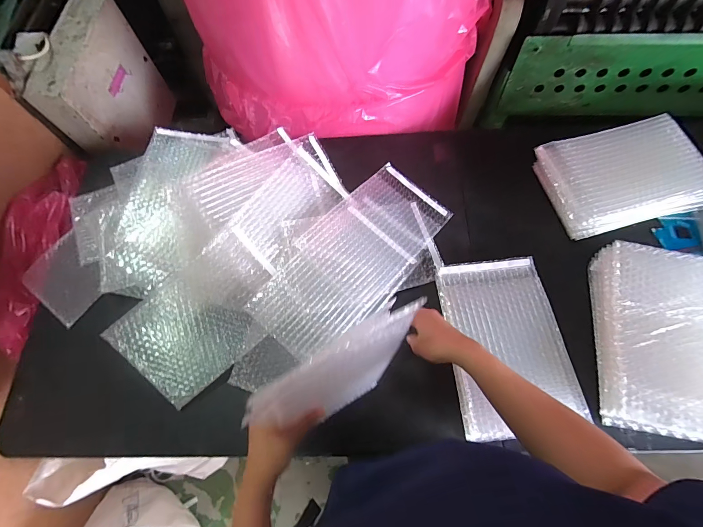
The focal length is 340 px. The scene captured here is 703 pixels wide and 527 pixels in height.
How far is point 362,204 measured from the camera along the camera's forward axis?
715mm

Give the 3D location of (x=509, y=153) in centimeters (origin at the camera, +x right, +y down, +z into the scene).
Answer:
(37.0, -25.8, 80.7)

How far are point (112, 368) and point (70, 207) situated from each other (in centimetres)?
39.1

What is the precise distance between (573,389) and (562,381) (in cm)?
1.9

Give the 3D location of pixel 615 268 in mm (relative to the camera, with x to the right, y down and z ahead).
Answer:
(465, 8, 604)

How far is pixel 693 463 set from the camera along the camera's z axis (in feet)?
2.506

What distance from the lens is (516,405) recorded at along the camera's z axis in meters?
0.389

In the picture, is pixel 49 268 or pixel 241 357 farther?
pixel 49 268

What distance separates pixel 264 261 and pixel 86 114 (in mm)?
599

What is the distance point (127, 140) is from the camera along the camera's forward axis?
0.944 m

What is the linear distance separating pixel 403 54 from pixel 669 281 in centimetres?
63.2

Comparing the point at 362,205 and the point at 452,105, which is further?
the point at 452,105

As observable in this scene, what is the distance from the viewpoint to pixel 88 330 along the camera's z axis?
704mm

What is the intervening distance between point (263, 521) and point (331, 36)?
0.724 meters

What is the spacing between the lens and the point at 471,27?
0.742m

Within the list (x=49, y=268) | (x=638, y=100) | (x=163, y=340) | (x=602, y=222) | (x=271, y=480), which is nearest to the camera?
(x=271, y=480)

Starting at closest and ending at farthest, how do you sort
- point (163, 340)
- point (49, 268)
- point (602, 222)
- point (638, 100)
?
1. point (163, 340)
2. point (602, 222)
3. point (49, 268)
4. point (638, 100)

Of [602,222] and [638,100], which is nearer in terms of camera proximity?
[602,222]

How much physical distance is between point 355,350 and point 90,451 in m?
0.581

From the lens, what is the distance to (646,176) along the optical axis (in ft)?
2.185

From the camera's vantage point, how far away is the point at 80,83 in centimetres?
78.9

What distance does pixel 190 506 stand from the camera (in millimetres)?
1207

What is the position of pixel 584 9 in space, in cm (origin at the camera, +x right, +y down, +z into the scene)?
(50.8, -55.5, 74.8)
